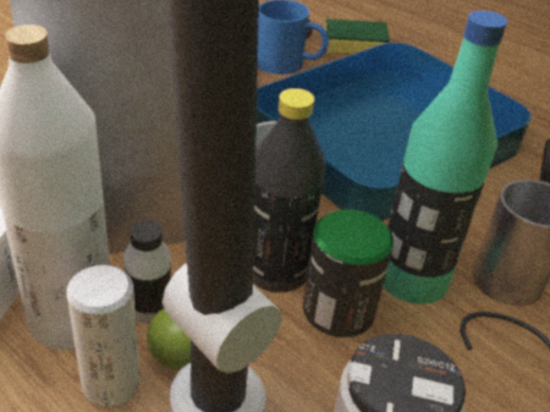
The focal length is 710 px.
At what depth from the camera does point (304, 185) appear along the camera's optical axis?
663mm

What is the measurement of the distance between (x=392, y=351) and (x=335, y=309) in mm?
157

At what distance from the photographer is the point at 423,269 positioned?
726 millimetres

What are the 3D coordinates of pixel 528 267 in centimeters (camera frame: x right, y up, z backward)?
(24.9, -6.0, -73.2)

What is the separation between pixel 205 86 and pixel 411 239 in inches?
15.06

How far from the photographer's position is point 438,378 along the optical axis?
1.696 feet

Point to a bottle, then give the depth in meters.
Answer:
(148, 268), 0.657 meters

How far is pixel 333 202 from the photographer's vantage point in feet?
2.862

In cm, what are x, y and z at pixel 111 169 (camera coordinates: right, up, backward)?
(-16.4, 3.7, -70.2)

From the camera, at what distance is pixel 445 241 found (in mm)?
702

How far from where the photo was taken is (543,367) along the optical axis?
0.710 m

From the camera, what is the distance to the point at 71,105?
0.534 meters

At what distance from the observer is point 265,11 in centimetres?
110.2
